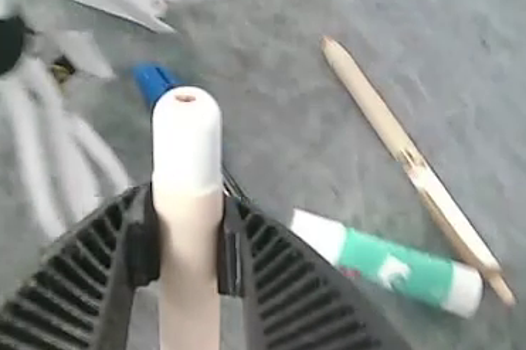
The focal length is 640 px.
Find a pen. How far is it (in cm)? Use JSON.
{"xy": [437, 199], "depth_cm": 28.8}
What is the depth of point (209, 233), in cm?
12.8
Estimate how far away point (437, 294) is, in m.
0.278
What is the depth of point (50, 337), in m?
0.089
